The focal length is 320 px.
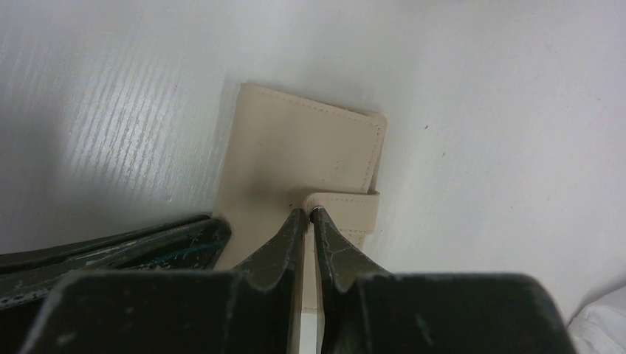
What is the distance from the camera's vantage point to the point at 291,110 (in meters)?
0.149

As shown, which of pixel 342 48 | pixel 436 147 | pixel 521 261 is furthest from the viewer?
pixel 521 261

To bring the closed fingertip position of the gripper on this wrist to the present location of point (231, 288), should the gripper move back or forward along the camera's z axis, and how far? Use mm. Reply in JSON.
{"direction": "back", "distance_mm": 117}

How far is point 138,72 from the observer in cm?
14.1

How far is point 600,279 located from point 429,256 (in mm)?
160

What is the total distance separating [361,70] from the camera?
6.67 inches

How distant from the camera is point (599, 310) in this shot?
238 mm

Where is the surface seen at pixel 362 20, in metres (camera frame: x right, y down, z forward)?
(0.026, -0.082, 0.166)

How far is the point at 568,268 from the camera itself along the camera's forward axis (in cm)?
23.4

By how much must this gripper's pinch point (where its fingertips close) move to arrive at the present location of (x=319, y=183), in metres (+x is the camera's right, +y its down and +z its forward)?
(0.005, -0.014, 0.007)

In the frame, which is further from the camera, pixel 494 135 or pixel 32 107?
pixel 494 135

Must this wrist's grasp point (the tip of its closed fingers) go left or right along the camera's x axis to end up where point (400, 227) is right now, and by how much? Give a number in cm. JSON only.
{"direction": "right", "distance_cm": 5.5}

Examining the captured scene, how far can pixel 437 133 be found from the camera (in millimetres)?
187

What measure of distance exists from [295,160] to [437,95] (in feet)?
0.311

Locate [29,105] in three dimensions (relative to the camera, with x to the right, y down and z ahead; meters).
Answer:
(-0.117, -0.030, 0.132)

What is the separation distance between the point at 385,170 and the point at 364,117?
40 mm

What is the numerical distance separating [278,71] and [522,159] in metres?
0.168

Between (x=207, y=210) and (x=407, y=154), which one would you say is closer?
(x=207, y=210)

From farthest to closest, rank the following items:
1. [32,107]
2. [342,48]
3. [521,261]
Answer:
[521,261], [342,48], [32,107]

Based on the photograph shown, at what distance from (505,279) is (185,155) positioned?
0.144 metres

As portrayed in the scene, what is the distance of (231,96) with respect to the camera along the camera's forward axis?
15.3 centimetres

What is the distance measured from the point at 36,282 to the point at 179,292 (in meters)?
0.088

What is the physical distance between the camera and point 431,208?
0.194 metres

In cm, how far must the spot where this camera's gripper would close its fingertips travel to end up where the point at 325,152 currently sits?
3.1

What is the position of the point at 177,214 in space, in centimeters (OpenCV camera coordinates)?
(-6.5, 1.8, 15.4)

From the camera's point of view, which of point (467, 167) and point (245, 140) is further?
point (467, 167)

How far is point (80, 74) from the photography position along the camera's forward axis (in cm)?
13.5
